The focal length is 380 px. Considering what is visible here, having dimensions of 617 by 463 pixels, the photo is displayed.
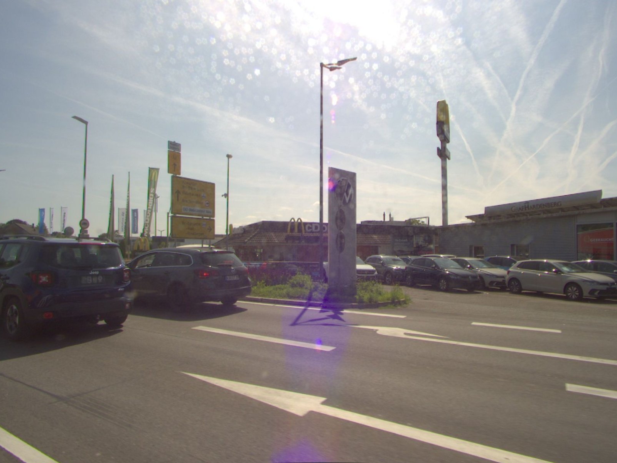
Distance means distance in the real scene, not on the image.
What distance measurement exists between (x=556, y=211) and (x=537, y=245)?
11.5 ft

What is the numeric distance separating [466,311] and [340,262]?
3.61 meters

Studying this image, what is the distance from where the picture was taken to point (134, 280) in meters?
6.96

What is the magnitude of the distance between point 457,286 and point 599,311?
5489mm

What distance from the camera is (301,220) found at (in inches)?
1217

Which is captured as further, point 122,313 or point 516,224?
point 516,224

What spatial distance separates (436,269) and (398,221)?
2345 cm

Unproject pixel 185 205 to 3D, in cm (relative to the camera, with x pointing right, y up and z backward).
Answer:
(-506, 102, -1577)

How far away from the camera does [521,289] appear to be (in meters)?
15.7

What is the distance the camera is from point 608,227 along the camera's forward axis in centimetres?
1916

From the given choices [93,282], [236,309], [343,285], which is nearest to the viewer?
[93,282]

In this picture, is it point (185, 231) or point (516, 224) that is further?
point (516, 224)

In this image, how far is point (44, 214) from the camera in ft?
190

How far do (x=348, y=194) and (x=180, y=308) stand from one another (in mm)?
6305

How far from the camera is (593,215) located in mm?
17530

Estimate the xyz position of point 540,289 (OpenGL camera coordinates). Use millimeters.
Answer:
(9340, -2266, -14939)

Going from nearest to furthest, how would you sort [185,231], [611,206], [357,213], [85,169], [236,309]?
[236,309] → [357,213] → [185,231] → [611,206] → [85,169]

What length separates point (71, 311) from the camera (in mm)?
5883

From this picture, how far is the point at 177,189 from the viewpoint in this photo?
15454mm

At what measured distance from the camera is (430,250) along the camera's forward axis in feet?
89.0

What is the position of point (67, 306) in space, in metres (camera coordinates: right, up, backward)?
(-3.68, -1.11, -5.89)

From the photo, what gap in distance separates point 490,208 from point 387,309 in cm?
1699

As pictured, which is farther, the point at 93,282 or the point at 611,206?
the point at 611,206
